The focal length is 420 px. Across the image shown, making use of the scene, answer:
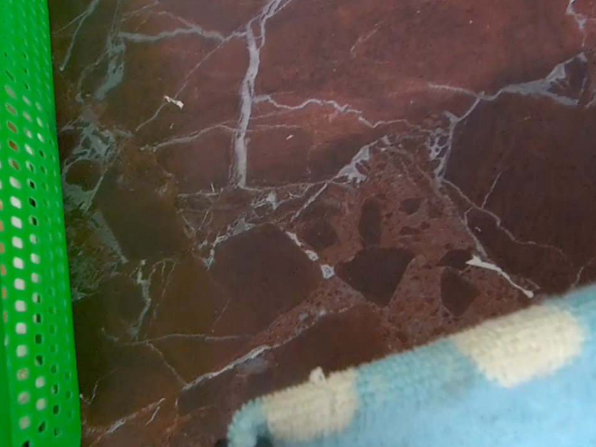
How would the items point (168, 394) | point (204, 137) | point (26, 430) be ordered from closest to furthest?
point (26, 430) → point (168, 394) → point (204, 137)

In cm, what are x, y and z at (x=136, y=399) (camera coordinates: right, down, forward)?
(-7.5, 7.6, 18.8)

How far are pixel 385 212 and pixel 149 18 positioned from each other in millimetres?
159

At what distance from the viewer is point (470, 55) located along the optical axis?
0.21 metres

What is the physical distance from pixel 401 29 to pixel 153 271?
0.530 ft

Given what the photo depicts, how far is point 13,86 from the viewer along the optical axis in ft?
0.53

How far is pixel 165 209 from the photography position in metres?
0.20

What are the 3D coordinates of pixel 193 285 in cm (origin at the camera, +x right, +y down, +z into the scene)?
(-5.0, 2.7, 19.6)

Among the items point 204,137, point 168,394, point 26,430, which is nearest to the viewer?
point 26,430

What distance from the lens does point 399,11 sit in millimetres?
214

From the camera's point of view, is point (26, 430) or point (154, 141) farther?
point (154, 141)

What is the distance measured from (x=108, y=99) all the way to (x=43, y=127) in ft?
0.14

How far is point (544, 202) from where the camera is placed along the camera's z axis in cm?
19.2

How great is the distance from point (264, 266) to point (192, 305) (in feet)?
0.12

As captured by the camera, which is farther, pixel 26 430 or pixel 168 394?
pixel 168 394

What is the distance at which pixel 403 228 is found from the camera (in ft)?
0.64

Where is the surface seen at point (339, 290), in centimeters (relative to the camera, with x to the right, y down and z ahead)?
(1.7, 2.8, 19.1)

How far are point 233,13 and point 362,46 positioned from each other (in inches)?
2.72

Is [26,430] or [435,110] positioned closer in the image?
[26,430]

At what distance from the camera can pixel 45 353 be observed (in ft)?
0.50

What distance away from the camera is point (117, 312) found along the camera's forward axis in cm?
19.6

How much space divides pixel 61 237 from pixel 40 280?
0.110ft

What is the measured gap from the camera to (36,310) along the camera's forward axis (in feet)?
0.50
